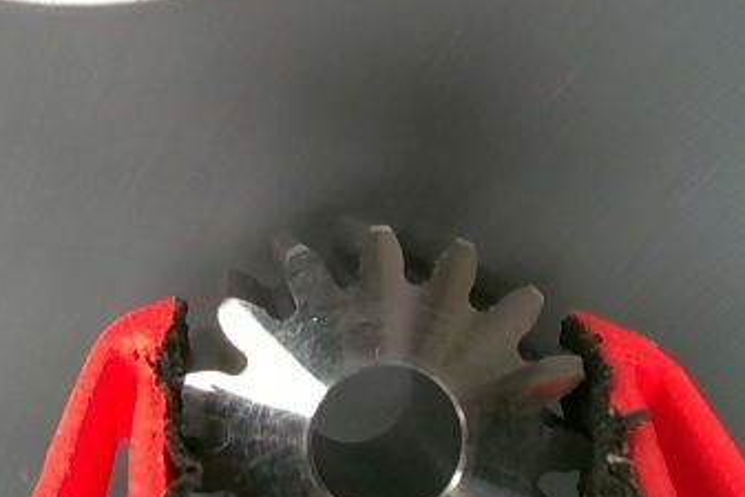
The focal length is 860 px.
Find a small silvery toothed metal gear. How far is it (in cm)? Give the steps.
Position in the image: (418, 383)
Opposite edges: (193, 437), (580, 437)
Size in the image = 580 - 193 = 387 px
Real size ≈ 3.8 cm
Distance from the camera = focal length × real size / size in the image = 860 × 3.8 / 387 = 8.4 cm
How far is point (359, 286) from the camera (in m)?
0.090
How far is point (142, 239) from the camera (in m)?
0.128
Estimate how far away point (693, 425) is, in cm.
7.5
